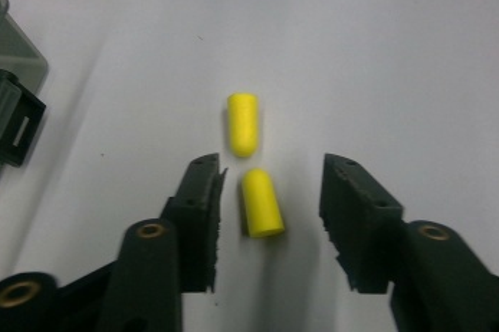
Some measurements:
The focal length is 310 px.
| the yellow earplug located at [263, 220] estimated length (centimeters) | 2.5 |
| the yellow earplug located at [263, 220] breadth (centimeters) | 1.1 |
